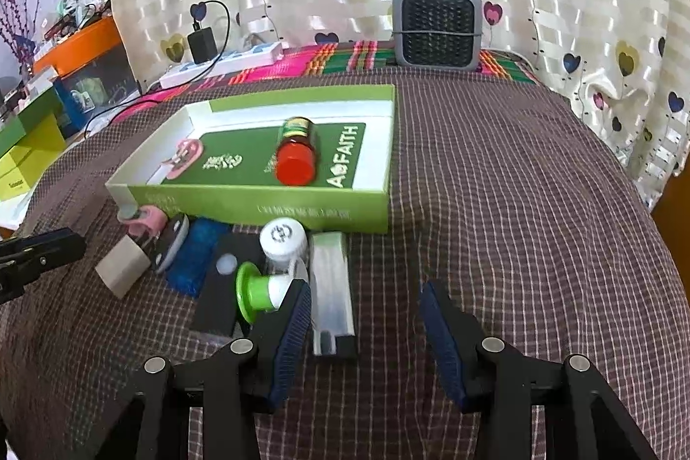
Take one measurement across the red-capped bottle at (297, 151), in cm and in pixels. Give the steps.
Real size ≈ 2.9 cm
Endpoints: (275, 151), (315, 151)
Apparent size = 315 - 275 = 40 px
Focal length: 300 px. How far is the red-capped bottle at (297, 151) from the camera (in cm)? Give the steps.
Distance from the camera = focal length · real size / apparent size = 300 · 2.9 / 40 = 21.8 cm
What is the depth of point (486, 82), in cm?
35.7
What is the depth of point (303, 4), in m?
0.456
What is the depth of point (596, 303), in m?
0.134
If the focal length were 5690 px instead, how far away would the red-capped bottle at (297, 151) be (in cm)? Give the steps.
Distance from the camera = focal length · real size / apparent size = 5690 · 2.9 / 40 = 412.5 cm
